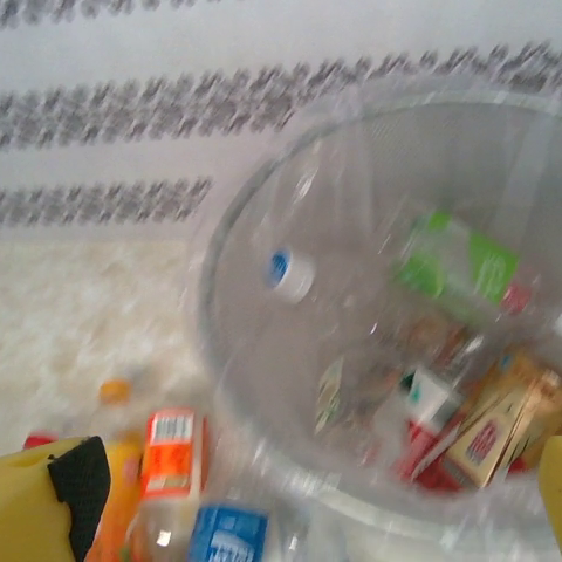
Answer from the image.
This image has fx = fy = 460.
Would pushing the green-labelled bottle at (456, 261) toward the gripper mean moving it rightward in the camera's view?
No.

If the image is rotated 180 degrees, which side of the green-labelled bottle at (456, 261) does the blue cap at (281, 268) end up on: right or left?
Right.

